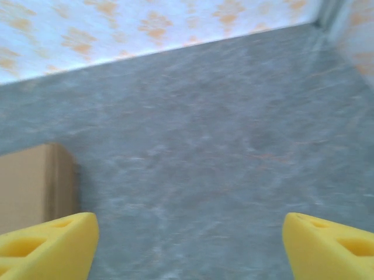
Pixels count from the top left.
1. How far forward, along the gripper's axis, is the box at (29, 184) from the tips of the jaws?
Roughly 13.0 cm ahead of the tips.
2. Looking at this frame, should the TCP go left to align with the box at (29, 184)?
yep
